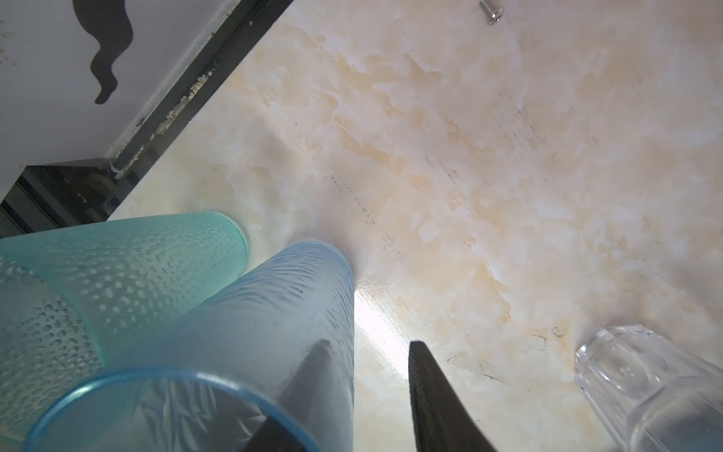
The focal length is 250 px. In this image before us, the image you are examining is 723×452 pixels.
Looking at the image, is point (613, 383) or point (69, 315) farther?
point (613, 383)

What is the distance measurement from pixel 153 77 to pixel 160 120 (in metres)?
0.033

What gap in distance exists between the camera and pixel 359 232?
0.620 ft

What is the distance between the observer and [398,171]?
177 millimetres

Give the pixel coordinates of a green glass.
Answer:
(117, 274)

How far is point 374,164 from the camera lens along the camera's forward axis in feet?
0.584

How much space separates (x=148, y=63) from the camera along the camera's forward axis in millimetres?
202

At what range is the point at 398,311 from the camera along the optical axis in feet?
0.651

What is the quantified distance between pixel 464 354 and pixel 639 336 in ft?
0.373

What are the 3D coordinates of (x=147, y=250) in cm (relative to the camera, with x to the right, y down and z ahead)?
(-10.0, 1.5, 11.6)

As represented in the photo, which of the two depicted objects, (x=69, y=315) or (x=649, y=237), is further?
(x=649, y=237)

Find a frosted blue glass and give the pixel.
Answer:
[253, 333]

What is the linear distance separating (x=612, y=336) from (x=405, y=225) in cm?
16.0

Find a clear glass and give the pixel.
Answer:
[645,392]

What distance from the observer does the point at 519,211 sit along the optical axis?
0.569ft

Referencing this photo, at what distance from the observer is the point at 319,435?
0.203ft

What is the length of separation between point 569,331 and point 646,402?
0.166 feet

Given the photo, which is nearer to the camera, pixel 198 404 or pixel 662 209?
pixel 198 404

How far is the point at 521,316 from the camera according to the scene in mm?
187

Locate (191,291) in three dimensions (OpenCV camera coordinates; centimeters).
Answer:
(-8.9, 3.6, 13.0)
